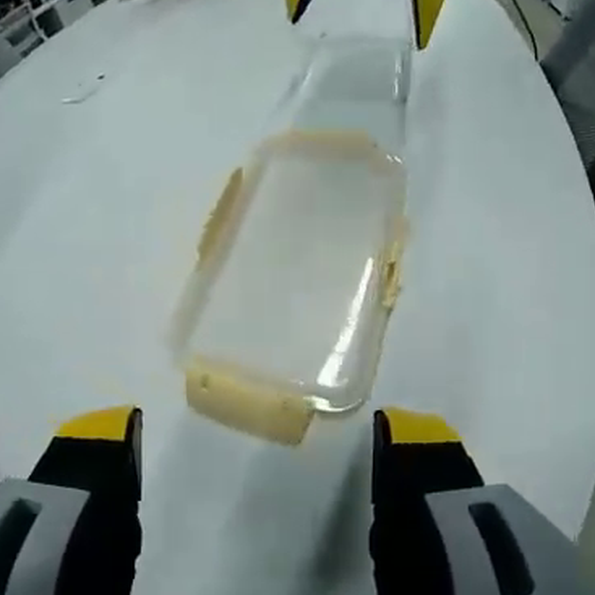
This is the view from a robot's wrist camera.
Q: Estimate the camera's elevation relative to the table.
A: It's 172 mm up.
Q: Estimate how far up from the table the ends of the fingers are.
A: The tips are 42 mm up.
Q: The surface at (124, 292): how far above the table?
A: It's 0 mm up.
